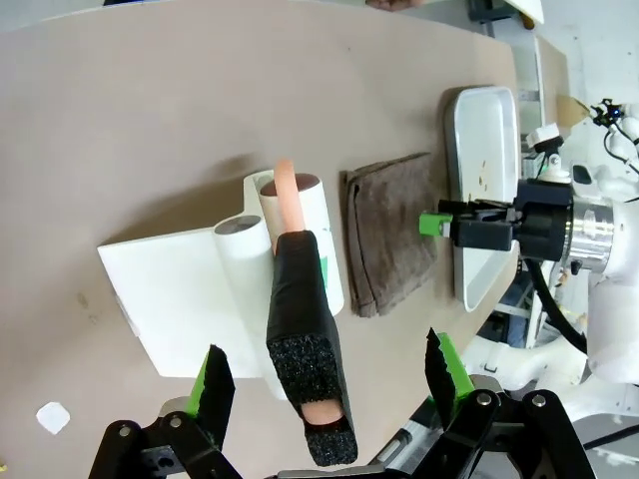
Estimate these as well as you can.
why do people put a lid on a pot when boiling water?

It keeps the heat in so the water boils faster.

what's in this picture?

A wrist camera view of a table with white rolls, a black object with a wooden-looking stick, a folded brown cloth and a white tray, with robot grippers around them.

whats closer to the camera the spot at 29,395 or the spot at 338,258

The spot at 29,395.

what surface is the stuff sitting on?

a beige tabletop

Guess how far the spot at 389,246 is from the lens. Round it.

39 cm.

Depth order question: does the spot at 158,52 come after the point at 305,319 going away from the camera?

Yes.

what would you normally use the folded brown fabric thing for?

It looks like a towel or cloth, normally used for wiping or drying things.

